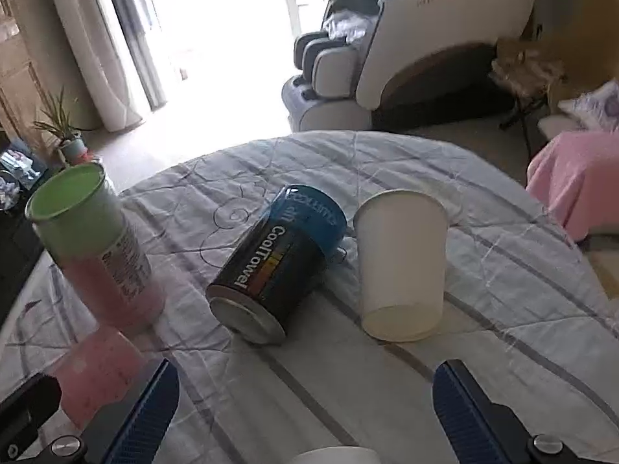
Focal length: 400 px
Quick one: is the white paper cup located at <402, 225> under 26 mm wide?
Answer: No.
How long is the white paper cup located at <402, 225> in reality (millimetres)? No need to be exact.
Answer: About 103 mm.
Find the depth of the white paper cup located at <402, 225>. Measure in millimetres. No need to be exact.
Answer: About 261 mm.
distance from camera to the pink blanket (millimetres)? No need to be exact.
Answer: About 604 mm.
